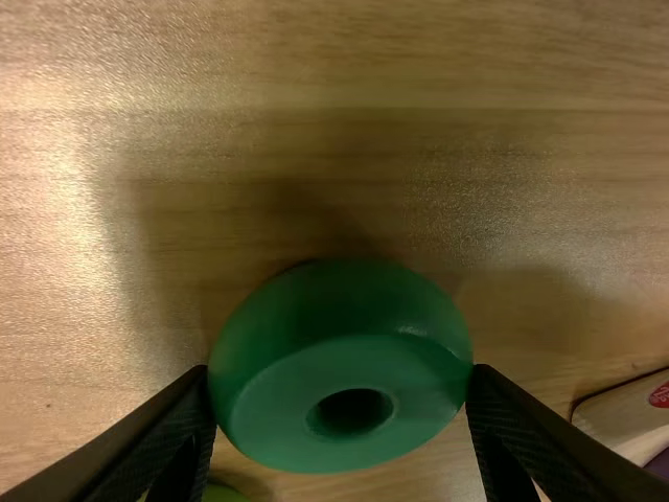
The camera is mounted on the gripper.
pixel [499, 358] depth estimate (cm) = 12
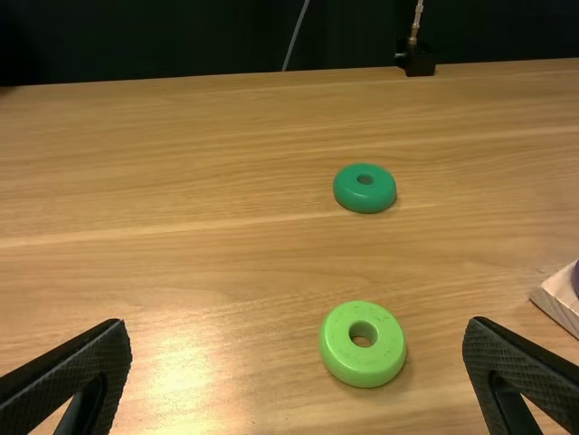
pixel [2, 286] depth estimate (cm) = 26
